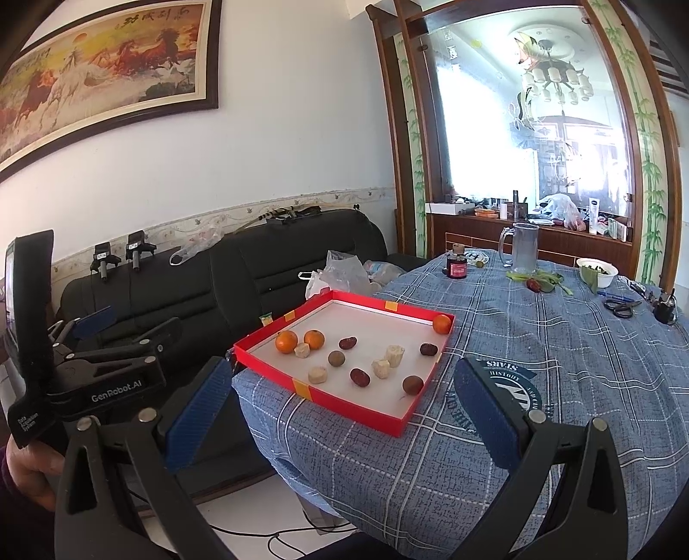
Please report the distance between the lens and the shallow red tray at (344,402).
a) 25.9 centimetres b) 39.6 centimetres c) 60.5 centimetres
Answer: a) 25.9 centimetres
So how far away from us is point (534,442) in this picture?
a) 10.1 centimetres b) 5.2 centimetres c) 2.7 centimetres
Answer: b) 5.2 centimetres
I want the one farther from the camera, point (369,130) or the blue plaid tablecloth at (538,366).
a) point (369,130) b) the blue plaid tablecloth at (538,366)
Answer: a) point (369,130)
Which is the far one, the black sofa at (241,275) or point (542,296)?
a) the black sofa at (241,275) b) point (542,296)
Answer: a) the black sofa at (241,275)
